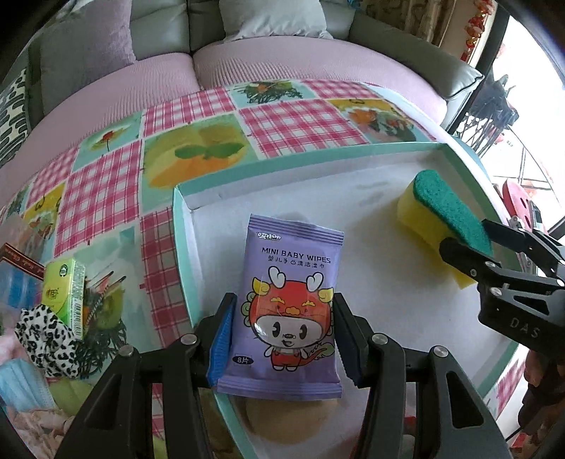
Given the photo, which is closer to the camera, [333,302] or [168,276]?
[333,302]

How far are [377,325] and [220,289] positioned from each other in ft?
0.348

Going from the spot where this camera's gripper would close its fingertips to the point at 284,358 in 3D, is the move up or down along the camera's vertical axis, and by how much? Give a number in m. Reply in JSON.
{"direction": "down", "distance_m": 0.021}

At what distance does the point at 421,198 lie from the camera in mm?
127

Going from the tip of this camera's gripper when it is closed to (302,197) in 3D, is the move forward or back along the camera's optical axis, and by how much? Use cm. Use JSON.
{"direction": "forward", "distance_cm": 3.5}

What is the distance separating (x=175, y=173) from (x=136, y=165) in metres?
0.057

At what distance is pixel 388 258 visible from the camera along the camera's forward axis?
0.486 ft

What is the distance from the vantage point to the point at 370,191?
0.173 meters

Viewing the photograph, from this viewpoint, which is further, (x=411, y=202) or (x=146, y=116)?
(x=146, y=116)

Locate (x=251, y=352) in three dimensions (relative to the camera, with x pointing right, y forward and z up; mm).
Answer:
(-15, 94, -52)

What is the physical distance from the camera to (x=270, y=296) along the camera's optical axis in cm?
10.7

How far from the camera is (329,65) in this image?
357mm

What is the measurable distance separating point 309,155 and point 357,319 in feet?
0.396

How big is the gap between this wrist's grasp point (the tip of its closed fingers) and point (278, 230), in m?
0.042

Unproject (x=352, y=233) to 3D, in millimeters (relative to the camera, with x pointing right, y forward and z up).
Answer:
(53, 155, 7)

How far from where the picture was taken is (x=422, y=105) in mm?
461

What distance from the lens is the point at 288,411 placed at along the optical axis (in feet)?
0.296

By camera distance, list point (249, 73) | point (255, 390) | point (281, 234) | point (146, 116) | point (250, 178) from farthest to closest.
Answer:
point (249, 73) → point (146, 116) → point (250, 178) → point (281, 234) → point (255, 390)

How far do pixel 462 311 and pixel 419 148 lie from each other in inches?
6.70

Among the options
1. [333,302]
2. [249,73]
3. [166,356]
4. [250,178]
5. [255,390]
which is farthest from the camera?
[249,73]

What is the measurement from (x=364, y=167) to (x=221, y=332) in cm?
17.7

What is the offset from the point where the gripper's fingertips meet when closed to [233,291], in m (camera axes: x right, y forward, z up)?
(-0.030, 0.002, 0.004)

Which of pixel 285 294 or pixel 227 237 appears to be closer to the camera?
pixel 285 294

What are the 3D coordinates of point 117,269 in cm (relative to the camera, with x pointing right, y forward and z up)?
(-12.8, 13.3, -2.0)

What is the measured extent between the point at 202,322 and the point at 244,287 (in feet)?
0.097

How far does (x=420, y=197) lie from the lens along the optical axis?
128mm

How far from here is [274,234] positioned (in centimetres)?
12.9
